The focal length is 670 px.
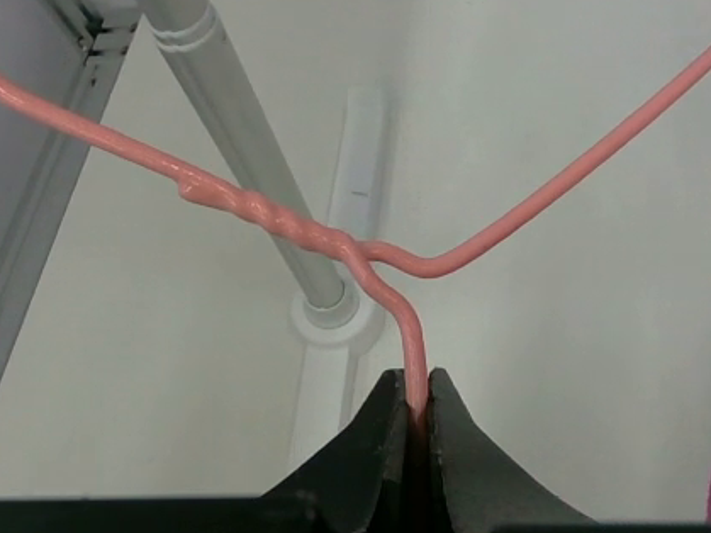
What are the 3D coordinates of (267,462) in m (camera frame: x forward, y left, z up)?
(0.416, 0.055, -0.123)

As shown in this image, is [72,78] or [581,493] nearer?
[581,493]

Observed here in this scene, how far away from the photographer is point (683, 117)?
0.462 m

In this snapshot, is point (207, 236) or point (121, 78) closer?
point (207, 236)

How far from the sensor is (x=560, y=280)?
0.426 meters

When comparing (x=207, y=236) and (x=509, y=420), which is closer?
(x=509, y=420)

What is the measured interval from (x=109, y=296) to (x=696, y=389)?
411mm

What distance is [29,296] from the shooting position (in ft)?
1.790

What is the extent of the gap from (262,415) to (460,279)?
0.520ft

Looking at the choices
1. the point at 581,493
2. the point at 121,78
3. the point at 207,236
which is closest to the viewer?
the point at 581,493

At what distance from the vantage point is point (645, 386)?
0.380m

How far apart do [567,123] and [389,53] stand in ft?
0.539

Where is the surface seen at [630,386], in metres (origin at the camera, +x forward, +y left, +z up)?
(0.382, -0.165, -0.072)

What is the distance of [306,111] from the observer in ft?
1.805

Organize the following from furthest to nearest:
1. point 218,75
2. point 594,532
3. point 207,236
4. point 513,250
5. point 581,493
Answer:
point 207,236
point 513,250
point 581,493
point 218,75
point 594,532

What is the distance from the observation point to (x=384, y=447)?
96mm

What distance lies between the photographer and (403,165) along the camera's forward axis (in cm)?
50.2

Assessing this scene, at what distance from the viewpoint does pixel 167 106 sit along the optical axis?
59.3 centimetres

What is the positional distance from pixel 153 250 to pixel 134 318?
57 millimetres

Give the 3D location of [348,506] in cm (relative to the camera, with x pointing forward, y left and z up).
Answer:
(7.4, 0.1, -2.7)

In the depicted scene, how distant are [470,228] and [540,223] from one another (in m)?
0.048

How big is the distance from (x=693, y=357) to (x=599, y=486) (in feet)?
0.321

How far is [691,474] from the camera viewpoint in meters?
0.351
